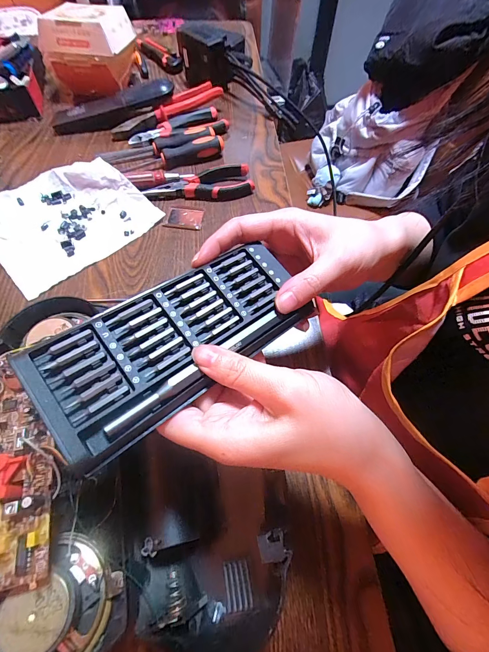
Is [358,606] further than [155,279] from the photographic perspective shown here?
No

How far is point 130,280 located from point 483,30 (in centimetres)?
76.9

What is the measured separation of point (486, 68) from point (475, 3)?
0.110m

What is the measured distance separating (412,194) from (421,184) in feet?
0.089

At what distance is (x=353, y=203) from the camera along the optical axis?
0.803 meters

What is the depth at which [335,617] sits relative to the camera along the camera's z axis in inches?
8.56

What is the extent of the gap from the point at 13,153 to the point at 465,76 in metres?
0.845

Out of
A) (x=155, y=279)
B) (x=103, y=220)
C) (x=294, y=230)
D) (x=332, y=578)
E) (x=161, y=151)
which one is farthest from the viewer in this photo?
(x=161, y=151)

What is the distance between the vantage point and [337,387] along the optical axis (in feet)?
0.477

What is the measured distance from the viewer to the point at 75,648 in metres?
0.183

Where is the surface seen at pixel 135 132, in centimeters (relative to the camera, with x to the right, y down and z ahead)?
(-16.9, -29.9, 46.7)

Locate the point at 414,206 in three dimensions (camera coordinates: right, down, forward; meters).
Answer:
(0.443, -0.312, 0.788)

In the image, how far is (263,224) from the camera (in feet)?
0.651

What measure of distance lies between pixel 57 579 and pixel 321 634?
182 mm

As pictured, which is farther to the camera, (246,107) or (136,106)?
(246,107)

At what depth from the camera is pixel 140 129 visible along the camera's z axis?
469mm

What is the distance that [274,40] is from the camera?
1010mm

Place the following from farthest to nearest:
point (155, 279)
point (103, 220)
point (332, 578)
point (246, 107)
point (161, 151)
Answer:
1. point (246, 107)
2. point (161, 151)
3. point (103, 220)
4. point (155, 279)
5. point (332, 578)

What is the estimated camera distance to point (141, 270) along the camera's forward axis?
36.2cm

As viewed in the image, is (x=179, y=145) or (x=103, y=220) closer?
(x=103, y=220)

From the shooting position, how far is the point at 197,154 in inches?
17.58

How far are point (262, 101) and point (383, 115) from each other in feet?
1.103

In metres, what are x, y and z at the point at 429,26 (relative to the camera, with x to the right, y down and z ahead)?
(0.339, -0.549, 0.554)
